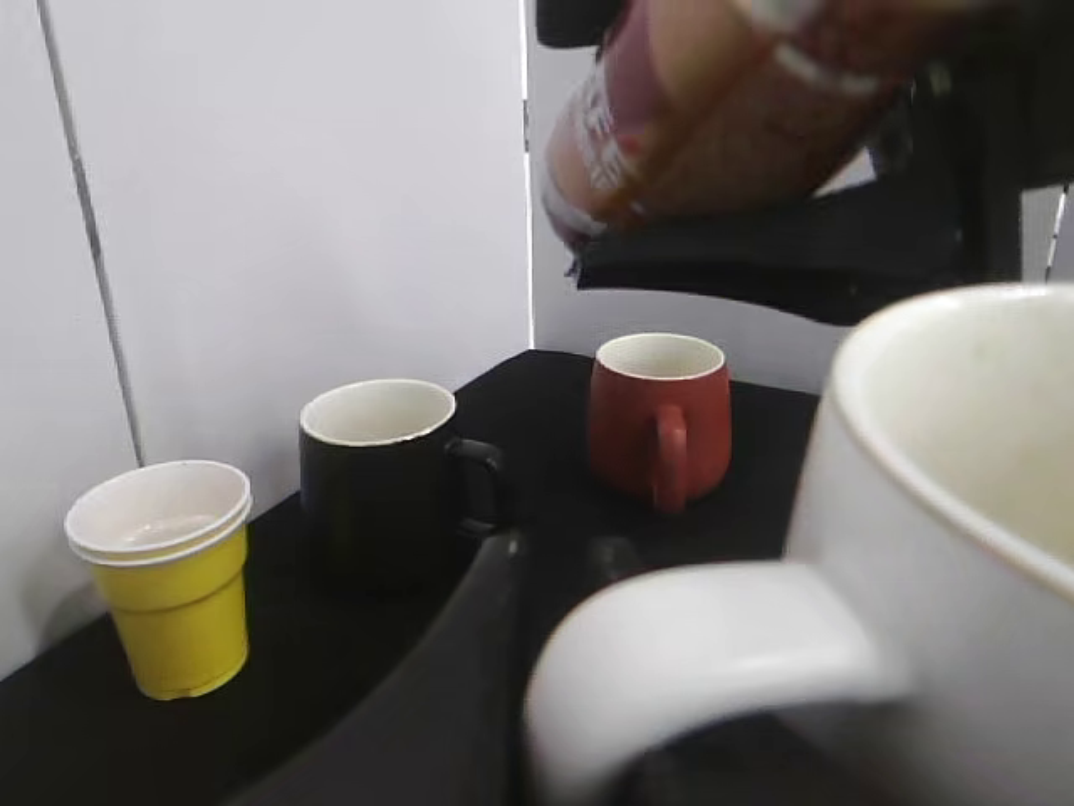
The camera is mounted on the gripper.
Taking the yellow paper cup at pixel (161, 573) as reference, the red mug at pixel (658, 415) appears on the right side in the photo.
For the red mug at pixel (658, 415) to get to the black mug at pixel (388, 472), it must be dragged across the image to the left.
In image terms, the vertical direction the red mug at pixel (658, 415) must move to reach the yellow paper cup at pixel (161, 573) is down.
